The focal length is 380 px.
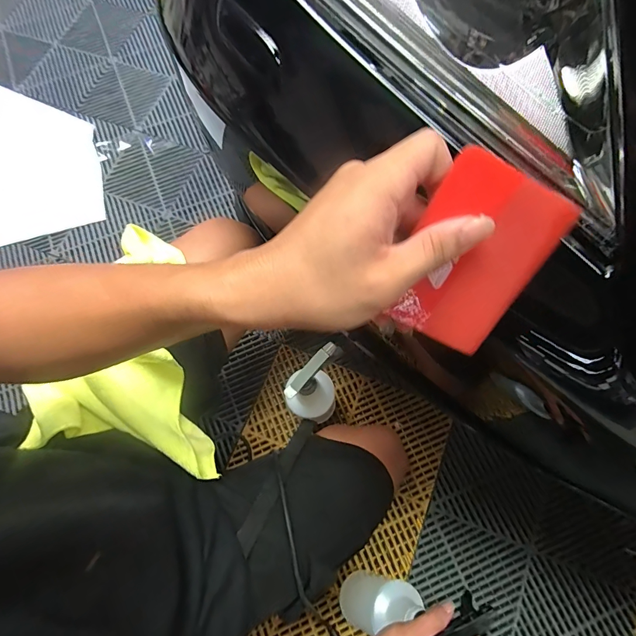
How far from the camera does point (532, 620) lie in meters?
0.646

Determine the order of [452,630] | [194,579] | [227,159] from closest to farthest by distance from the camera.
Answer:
1. [194,579]
2. [452,630]
3. [227,159]

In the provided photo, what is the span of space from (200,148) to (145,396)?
797 mm

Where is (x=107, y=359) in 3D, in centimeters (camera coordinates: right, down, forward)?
(-15.1, 3.0, 28.1)

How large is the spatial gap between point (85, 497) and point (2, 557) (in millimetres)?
91

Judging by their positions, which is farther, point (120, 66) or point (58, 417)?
point (120, 66)

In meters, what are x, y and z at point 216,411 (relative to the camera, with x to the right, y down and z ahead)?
(-0.209, 0.197, 0.800)

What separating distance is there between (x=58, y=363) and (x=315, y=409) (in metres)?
0.419

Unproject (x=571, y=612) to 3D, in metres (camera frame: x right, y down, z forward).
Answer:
(0.456, 0.529, 0.650)

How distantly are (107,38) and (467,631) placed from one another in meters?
1.591

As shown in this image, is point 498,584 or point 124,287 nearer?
point 124,287

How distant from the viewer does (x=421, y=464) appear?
2.437 ft

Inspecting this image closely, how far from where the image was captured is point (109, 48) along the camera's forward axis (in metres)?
1.157

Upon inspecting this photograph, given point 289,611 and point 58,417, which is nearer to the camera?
point 58,417

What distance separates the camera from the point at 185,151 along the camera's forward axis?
1043 mm

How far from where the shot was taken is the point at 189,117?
41.62 inches

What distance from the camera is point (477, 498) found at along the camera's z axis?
729mm

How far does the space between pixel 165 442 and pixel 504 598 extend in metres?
0.664

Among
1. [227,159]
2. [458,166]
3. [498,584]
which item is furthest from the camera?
[227,159]

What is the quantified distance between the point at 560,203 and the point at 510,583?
747 mm

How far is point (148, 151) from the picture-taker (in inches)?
41.09

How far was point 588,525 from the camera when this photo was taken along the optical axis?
681mm

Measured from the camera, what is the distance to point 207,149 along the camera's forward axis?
3.407 feet
